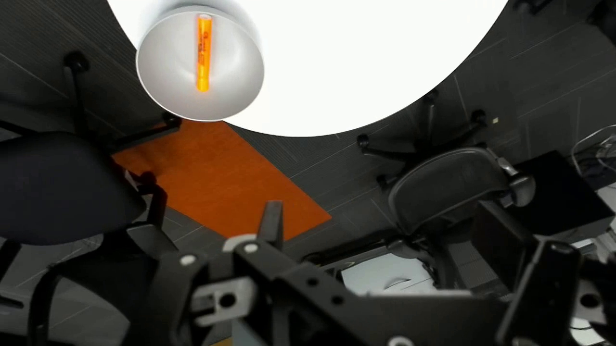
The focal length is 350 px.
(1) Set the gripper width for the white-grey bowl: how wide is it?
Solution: 0.168 metres
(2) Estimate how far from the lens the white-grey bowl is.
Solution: 0.516 metres
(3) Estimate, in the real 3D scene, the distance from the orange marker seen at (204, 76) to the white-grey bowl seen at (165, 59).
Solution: 0.060 metres
